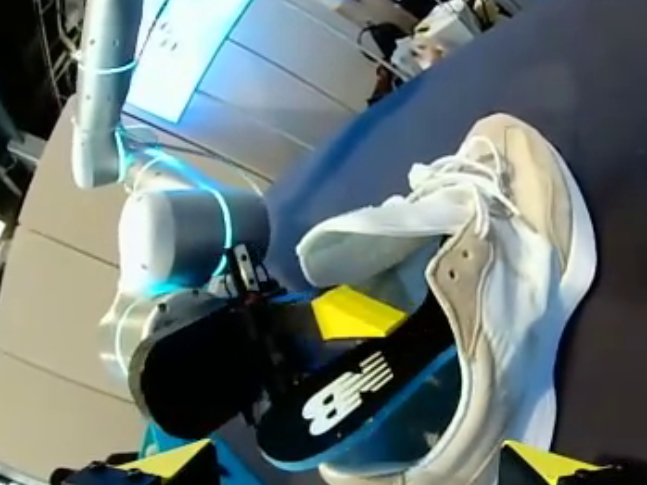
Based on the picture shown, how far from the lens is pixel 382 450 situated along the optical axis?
0.549 feet

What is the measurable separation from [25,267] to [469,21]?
2.927 m

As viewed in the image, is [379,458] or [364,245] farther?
[364,245]

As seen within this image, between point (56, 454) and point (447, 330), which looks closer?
point (447, 330)

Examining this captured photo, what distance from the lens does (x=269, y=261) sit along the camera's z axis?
79.5cm

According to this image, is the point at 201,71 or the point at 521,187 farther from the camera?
the point at 201,71

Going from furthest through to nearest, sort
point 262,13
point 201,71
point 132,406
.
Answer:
1. point 262,13
2. point 132,406
3. point 201,71

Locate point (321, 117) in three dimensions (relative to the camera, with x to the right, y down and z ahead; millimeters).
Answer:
(-24, -859, 2593)

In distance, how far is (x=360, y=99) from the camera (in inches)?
107.87

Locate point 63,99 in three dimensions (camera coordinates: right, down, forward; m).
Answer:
(-4.336, -2.552, 5.193)

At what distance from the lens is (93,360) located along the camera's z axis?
6.589 ft

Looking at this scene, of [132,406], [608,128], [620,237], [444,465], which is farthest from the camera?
[132,406]

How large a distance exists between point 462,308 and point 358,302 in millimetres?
49

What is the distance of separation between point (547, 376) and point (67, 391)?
2571mm

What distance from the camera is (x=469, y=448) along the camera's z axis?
15.2cm

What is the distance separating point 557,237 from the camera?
196 millimetres

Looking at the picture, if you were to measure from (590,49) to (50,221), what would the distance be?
2404 millimetres

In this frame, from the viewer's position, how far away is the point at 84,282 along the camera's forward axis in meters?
1.973

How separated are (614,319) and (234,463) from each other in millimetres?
528

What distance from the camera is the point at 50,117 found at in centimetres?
524.7

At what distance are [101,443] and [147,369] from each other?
99.66 inches

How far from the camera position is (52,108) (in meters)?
5.227

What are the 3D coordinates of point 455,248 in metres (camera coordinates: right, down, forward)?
(0.060, 0.002, 0.174)
